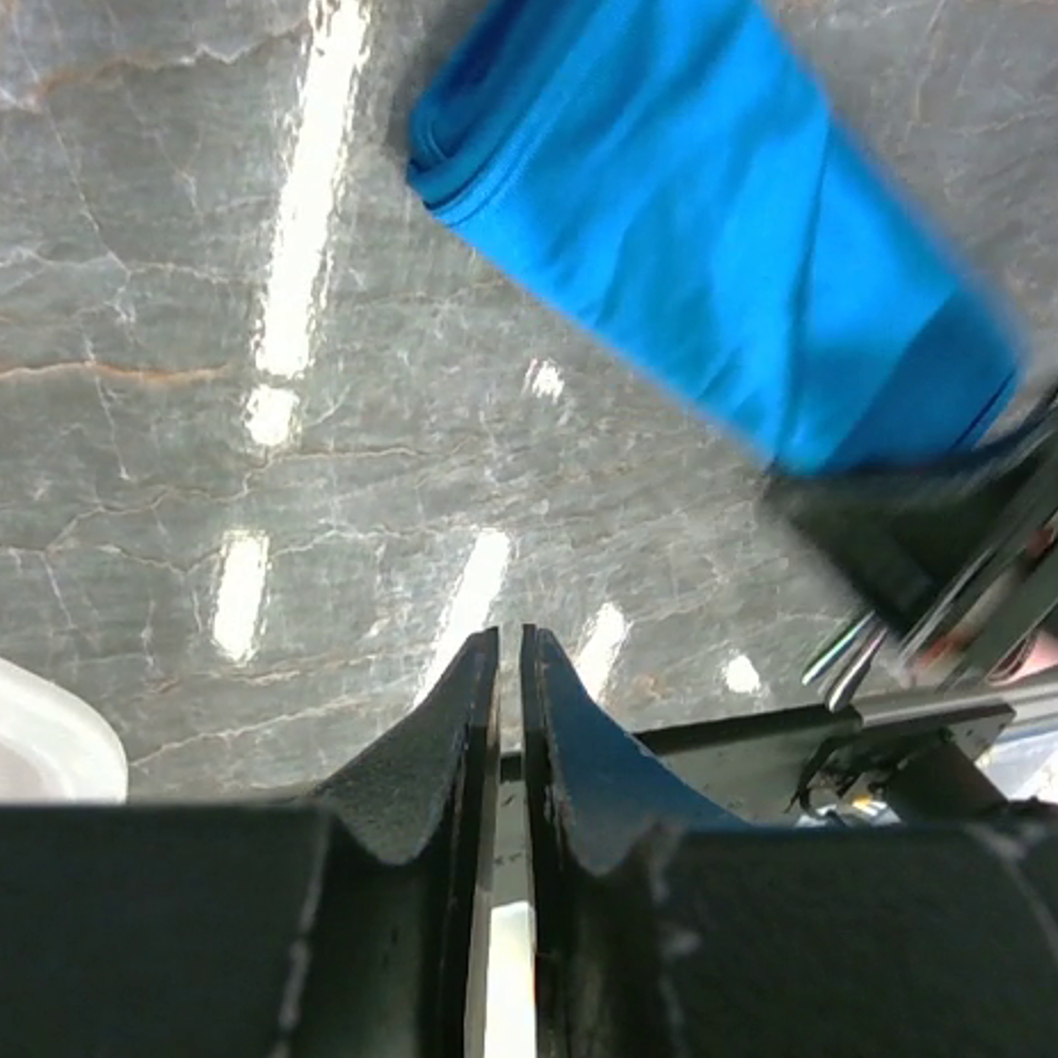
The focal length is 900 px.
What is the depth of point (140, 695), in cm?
29.6
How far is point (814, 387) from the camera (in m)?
0.322
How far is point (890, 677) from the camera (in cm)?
53.9
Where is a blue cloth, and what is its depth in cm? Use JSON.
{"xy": [624, 140], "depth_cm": 22.8}
